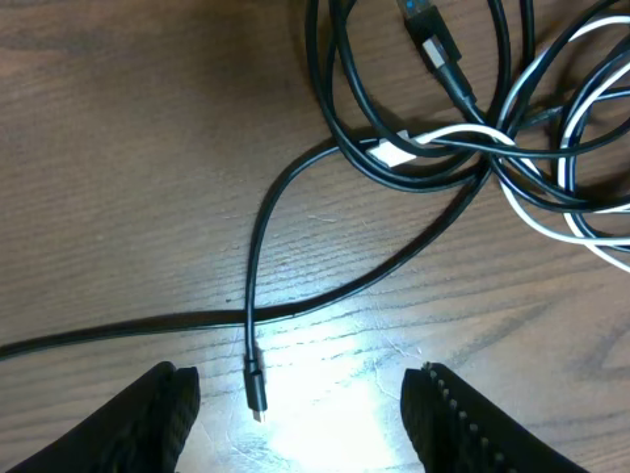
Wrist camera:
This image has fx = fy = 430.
### How far apart are the spot at pixel (64, 358) and the spot at pixel (58, 293) in real space, point to point?
34 mm

### What depth does the camera see the spot at pixel (58, 293) at?
207 mm

### Checking: how far is the spot at pixel (561, 65) from my camera right now?
211 mm

### How far is the spot at pixel (64, 358) from me, looking through this camera?
213 mm

### Estimate, in the real 3D scene, the distance from the spot at pixel (70, 147) to the spot at pixel (586, 382).
300 mm

